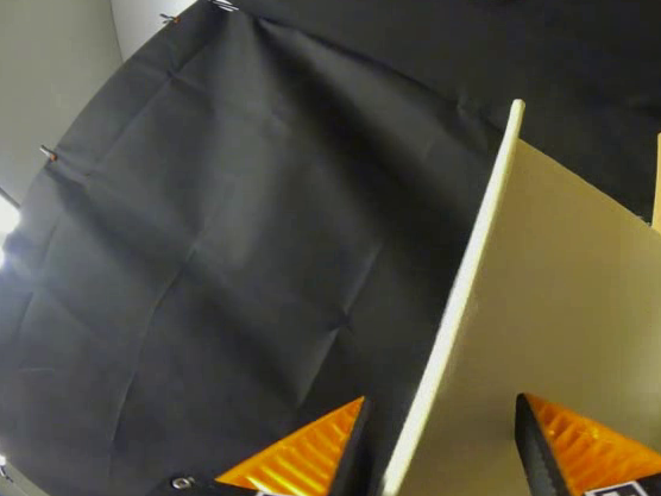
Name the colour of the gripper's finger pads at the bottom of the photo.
The gripper's finger pads are orange.
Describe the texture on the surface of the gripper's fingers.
Raised parallel ridges
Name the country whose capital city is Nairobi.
Nairobi is the capital of Kenya.
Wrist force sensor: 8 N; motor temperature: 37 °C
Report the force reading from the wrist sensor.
The wrist force sensor reads 8 N.
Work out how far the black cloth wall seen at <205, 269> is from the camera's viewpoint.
Approximately 90.8 centimeters
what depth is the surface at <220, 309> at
Approximately 87.7 centimeters
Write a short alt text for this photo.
A gripper with two fingers is beside an upright pale panel, in front of a hanging dark sheet.
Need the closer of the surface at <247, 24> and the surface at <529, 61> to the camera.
The surface at <529, 61>
